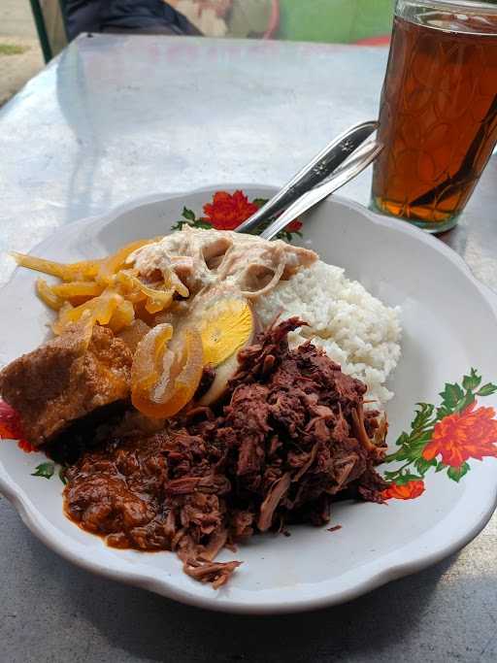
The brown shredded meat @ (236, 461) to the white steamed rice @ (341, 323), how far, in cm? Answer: It's about 11 centimeters.
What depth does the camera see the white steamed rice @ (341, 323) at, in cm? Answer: Roughly 40 centimeters from the viewpoint.
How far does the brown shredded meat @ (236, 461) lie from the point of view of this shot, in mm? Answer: I'd say 324 millimeters.
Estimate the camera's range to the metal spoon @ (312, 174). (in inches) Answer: 18 inches, roughly.
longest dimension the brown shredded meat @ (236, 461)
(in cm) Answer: That's around 12 centimeters.
